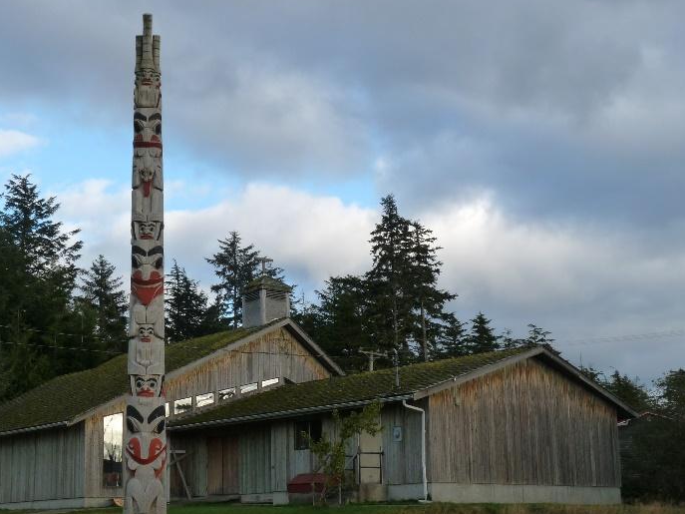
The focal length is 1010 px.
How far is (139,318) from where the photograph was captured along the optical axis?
19090 mm

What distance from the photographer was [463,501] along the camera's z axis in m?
29.1

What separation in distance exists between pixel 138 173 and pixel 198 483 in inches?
698

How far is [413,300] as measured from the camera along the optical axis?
6544 cm

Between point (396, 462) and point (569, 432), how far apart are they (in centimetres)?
719

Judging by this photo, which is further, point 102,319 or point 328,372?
point 102,319

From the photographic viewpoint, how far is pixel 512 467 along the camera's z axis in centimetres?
3119

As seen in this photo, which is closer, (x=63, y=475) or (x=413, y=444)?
(x=413, y=444)

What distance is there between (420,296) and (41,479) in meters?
34.4

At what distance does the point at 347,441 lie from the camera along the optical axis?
29.1 meters

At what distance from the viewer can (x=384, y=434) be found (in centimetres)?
3000

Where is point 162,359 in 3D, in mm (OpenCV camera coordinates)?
(-3435, 1955, 19019)

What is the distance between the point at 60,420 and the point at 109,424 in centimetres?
167

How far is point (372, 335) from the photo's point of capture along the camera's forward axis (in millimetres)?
65097

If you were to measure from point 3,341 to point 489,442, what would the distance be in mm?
38860

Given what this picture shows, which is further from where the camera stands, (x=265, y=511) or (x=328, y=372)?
(x=328, y=372)

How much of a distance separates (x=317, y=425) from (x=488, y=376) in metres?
5.52

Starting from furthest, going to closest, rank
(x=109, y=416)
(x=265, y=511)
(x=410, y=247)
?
(x=410, y=247)
(x=109, y=416)
(x=265, y=511)

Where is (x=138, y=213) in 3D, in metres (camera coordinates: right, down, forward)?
(-4.02, -0.86, 19.73)

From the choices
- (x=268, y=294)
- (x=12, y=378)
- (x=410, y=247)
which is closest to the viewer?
(x=268, y=294)

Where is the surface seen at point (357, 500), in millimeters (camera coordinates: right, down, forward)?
(430, 6961, 28641)

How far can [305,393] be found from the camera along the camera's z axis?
3366cm

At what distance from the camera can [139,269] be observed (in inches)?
762
